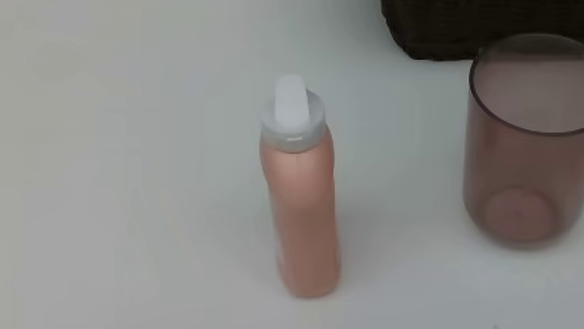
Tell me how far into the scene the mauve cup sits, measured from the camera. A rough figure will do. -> 44 cm
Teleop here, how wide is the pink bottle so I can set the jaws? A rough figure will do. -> 3 cm
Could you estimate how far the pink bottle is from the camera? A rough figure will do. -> 37 cm
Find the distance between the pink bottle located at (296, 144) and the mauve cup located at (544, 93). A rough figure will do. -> 14 cm
